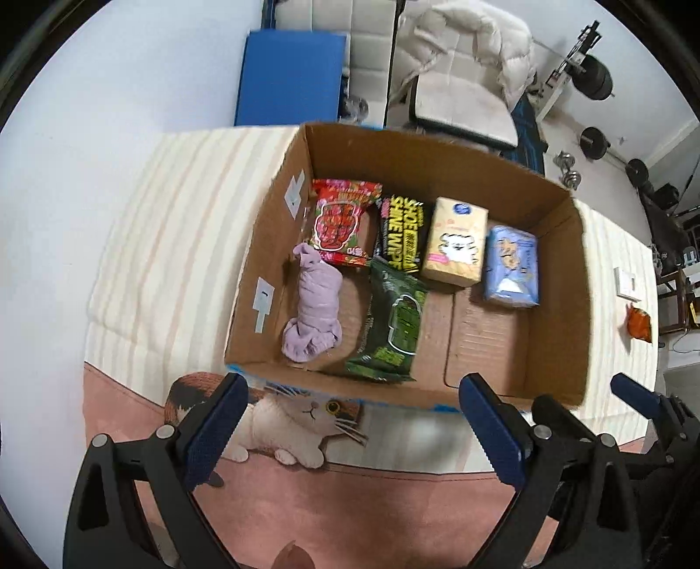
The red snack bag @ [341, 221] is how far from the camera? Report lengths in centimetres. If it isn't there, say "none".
~29 cm.
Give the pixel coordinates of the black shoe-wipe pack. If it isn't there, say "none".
[400, 231]
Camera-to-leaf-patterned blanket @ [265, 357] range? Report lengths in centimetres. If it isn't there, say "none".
none
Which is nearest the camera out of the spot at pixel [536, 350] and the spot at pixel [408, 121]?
The spot at pixel [536, 350].
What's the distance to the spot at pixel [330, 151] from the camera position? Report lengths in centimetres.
~28 cm.
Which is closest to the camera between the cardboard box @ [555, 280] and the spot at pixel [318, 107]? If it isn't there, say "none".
The cardboard box @ [555, 280].
